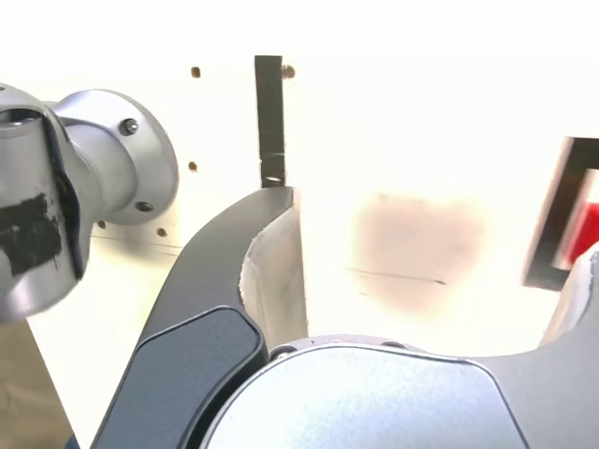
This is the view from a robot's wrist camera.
Operator: Ranking the spot at [449, 59] and the spot at [170, 72] by distance from the camera, which comes out farther?
Robot: Looking at the spot at [449, 59] and the spot at [170, 72], the one further back is the spot at [170, 72].
Operator: Ranking the counter at pixel [421, 112] and the spot at [411, 254] by distance from the camera, which comes out farther?
Robot: Looking at the counter at pixel [421, 112] and the spot at [411, 254], the one further back is the spot at [411, 254].
Operator: Camera distance of the spot at [581, 224] (millimetres)?
Robot: In this image, the depth of the spot at [581, 224] is roughly 231 millimetres.
Operator: The spot at [460, 269] is how far from the camera (millimetres)?
Robot: The camera's distance to the spot at [460, 269] comes out to 263 millimetres.
Operator: Depth estimate for the red cube at pixel [587, 228], please. Use millimetres.
Robot: The depth of the red cube at pixel [587, 228] is 229 millimetres.
